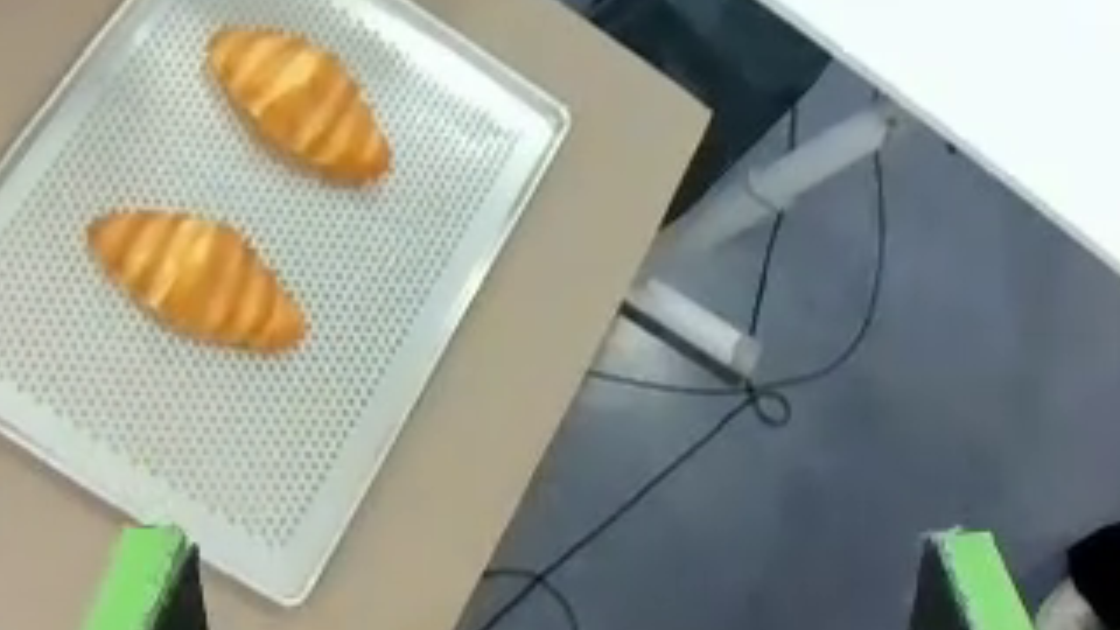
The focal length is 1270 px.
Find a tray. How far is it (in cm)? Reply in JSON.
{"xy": [257, 453], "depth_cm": 76.8}
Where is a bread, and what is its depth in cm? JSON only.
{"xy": [194, 271], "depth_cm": 74.3}
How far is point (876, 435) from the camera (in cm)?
198.6
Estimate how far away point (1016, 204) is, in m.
2.26
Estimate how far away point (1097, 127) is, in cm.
117.1
